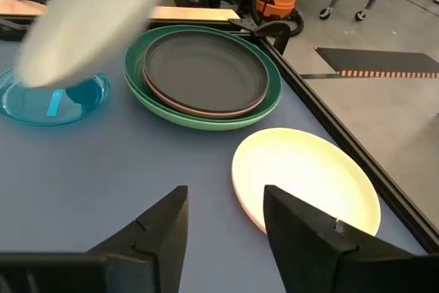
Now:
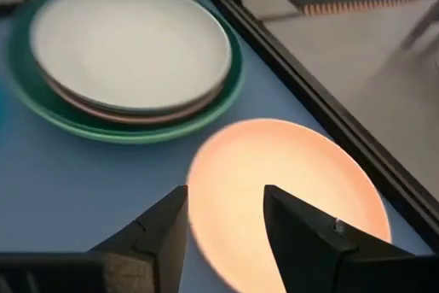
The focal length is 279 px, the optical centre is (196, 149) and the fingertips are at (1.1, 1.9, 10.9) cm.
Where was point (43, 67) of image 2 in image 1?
[145, 72]
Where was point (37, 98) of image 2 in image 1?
[138, 89]
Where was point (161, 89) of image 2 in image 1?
[217, 98]
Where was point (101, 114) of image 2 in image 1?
[175, 103]
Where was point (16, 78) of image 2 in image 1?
[127, 75]
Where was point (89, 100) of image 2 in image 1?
[170, 94]
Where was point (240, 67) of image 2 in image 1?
[278, 93]
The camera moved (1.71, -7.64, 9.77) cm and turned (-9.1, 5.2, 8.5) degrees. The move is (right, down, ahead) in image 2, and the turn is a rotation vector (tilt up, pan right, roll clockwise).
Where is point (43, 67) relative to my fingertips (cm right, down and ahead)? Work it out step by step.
In image 1: (145, 72)
Lens distortion: small
With the camera's turn undone = (145, 72) rotated by (9.1, -5.2, -8.5) degrees = (99, 31)
Parallax in x = 99 - 43 = 56 px
Pixels from centre = 99 - 196 = -97 px
Depth = (focal length * move right - pixels from centre * move ahead) / parallax = (279 * 1.71 - (-97) * 9.77) / 56 = (477.09 - (-947.69)) / 56 = 1424.78 / 56 = 25.4 cm
Right of the camera ≈ -14.2 cm
Down from the camera ≈ -7.6 cm
Offset = (right, down, depth) - fingertips = (-14.2, -7.6, 25.4) - (1.1, 1.9, 10.9) = (-15.3, -9.5, 14.5) cm
Between the fingers? no
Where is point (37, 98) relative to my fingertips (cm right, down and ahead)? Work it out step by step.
In image 1: (138, 89)
Lens distortion: small
With the camera's turn undone = (138, 89) rotated by (9.1, -5.2, -8.5) degrees = (95, 51)
Parallax in x = 95 - 37 = 58 px
Pixels from centre = 95 - 196 = -101 px
Depth = (focal length * move right - pixels from centre * move ahead) / parallax = (279 * 1.71 - (-101) * 9.77) / 58 = (477.09 - (-986.77)) / 58 = 1463.86 / 58 = 25.2 cm
Right of the camera = (x - centre x) * depth / focal length = (37 - 196) * 25.2 / 279 = -14.4 cm
Down from the camera = (y - centre y) * depth / focal length = (98 - 149) * 25.2 / 279 = -4.6 cm
Offset = (right, down, depth) - fingertips = (-14.4, -4.6, 25.2) - (1.1, 1.9, 10.9) = (-15.5, -6.5, 14.3) cm
Between the fingers? no
